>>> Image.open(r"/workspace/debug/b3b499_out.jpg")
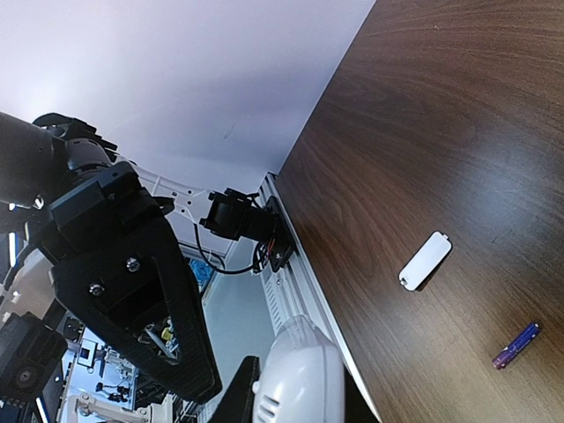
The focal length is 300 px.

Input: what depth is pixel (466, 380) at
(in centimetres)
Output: About 18.1 centimetres from the camera.
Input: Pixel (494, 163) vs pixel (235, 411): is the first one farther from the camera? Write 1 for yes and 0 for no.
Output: 1
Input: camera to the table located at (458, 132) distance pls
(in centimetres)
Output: 27.5 centimetres or so.
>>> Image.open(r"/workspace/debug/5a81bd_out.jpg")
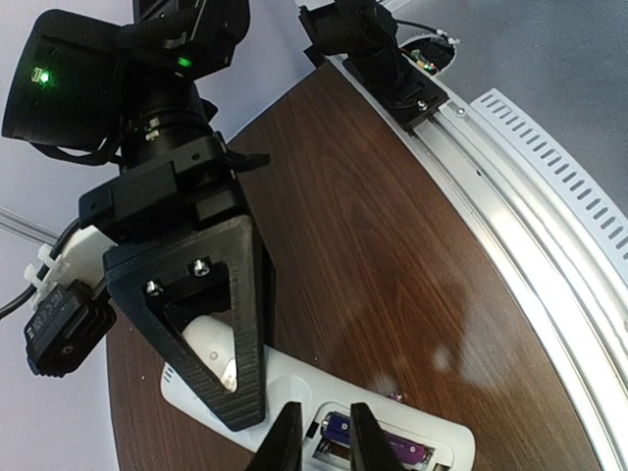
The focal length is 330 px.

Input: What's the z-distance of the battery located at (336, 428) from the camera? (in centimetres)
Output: I'd say 11.2 centimetres.
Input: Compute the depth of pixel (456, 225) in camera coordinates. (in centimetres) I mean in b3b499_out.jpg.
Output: Roughly 24.8 centimetres from the viewpoint.
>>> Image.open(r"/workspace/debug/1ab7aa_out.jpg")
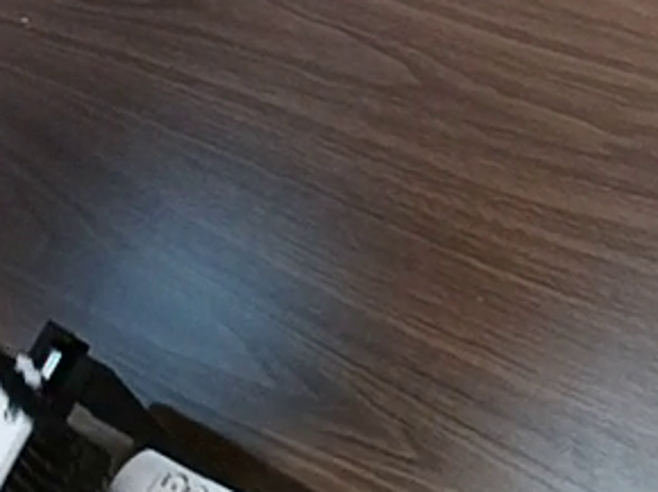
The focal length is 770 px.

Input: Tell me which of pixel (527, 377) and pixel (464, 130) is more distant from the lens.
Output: Pixel (464, 130) is further away.
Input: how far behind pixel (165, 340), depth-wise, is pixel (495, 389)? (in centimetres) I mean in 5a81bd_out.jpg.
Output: Roughly 11.2 centimetres.
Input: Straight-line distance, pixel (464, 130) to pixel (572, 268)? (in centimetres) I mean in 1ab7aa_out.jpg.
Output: About 9.9 centimetres.
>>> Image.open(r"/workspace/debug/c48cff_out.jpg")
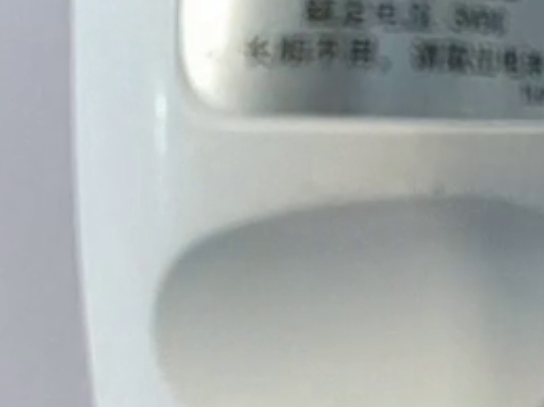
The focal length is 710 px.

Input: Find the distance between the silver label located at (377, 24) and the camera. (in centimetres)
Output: Close to 5.0 centimetres.
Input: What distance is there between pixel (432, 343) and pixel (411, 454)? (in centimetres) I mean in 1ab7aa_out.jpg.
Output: roughly 5.5 centimetres
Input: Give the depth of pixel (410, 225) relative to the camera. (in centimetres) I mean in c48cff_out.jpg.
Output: The depth is 5.3 centimetres.
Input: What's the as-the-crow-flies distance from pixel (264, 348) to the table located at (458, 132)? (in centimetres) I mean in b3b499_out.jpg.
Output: ~43.7 centimetres
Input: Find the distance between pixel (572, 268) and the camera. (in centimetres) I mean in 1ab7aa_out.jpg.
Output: I'd estimate 36.4 centimetres.
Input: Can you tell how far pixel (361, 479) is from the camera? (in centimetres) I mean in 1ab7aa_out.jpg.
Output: Maybe 35.5 centimetres.
